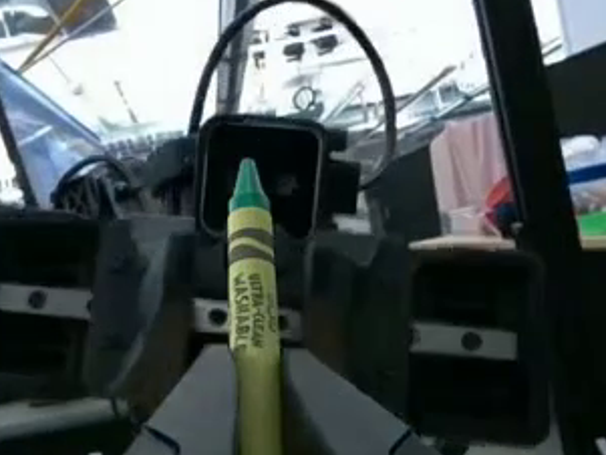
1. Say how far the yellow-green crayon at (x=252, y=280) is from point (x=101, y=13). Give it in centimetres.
Close to 403.6 cm.
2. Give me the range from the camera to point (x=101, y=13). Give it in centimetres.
Somewhere near 375.9 cm.
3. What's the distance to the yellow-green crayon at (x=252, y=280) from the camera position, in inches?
The yellow-green crayon at (x=252, y=280) sits about 4.4 in away.
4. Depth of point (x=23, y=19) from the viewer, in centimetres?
I'd say 363.9 cm.
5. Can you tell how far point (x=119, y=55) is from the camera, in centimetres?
Maybe 394.4 cm.
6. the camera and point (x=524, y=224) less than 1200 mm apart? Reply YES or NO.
YES
